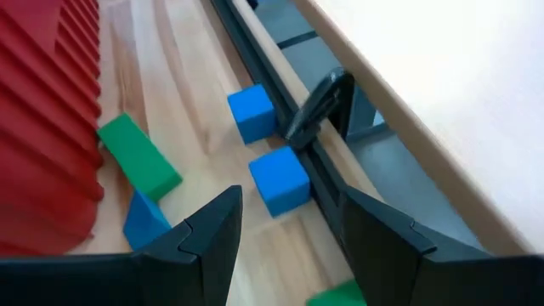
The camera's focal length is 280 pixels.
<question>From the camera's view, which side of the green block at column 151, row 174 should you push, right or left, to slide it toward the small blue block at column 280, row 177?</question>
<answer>left</answer>
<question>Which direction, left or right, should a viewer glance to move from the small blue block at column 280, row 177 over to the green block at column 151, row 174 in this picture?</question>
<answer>left</answer>
